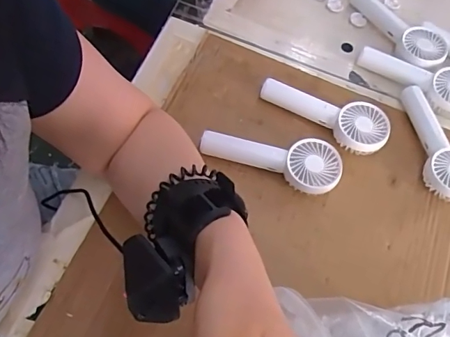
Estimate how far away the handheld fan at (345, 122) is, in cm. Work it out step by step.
Endpoints: (259, 93), (388, 136)
Physical span ≈ 15.3 cm
Span in pixels = √((388 − 259)² + (136 − 93)²) = 136 px
Focal length ≈ 450 px
Depth = focal length × physical span ÷ span in pixels = 450 × 15.3 ÷ 136 = 50.6 cm
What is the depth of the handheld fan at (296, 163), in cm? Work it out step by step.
Endpoints: (205, 131), (339, 182)
Physical span ≈ 14.9 cm
Span in pixels = √((339 − 205)² + (182 − 131)²) = 143 px
Depth = focal length × physical span ÷ span in pixels = 450 × 14.9 ÷ 143 = 46.9 cm
